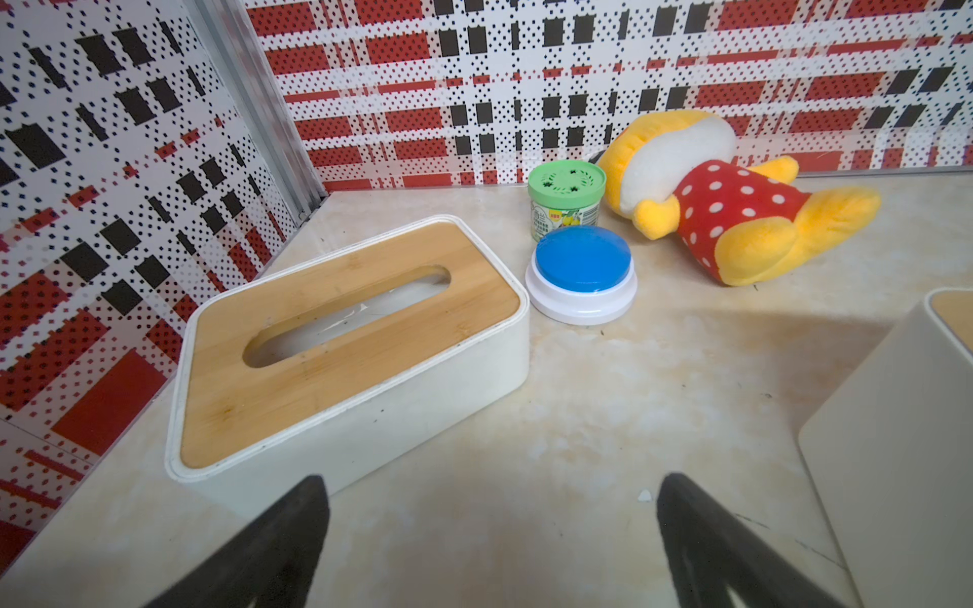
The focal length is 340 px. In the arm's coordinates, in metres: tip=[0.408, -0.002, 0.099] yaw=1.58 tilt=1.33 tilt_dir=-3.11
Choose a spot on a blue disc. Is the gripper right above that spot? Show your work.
Blue disc: at (583, 254)
Where the gripper would land: (511, 581)
Error right in the image ~ 0.068 m
Error up in the image ~ 0.182 m
Image right, in the arm's axes = (cos(yaw), sin(yaw)) = (cos(1.58), sin(1.58)) = (-0.009, 1.000)
Image up, in the arm's axes = (-sin(yaw), cos(yaw)) = (-1.000, -0.009)
Move = error right * image right + error up * image up = 0.068 * (-0.009, 1.000) + 0.182 * (-1.000, -0.009) = (-0.183, 0.066) m
New position = tip + move = (0.408, -0.002) + (-0.183, 0.066) = (0.225, 0.064) m
Distance to move = sqrt((-0.183)**2 + 0.066**2) = 0.195 m
Lined up (within 0.02 m)? 0.195 >= 0.02, so no
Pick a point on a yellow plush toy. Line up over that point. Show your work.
Yellow plush toy: at (751, 226)
Where the gripper would land: (511, 581)
Error right in the image ~ 0.168 m
Error up in the image ~ 0.156 m
Image right, in the arm's axes = (cos(yaw), sin(yaw)) = (cos(1.58), sin(1.58)) = (-0.009, 1.000)
Image up, in the arm's axes = (-sin(yaw), cos(yaw)) = (-1.000, -0.009)
Move = error right * image right + error up * image up = 0.168 * (-0.009, 1.000) + 0.156 * (-1.000, -0.009) = (-0.158, 0.167) m
New position = tip + move = (0.408, -0.002) + (-0.158, 0.167) = (0.250, 0.165) m
Distance to move = sqrt((-0.158)**2 + 0.167**2) = 0.230 m
Already lined up (within 0.02 m)? 0.230 >= 0.02, so no
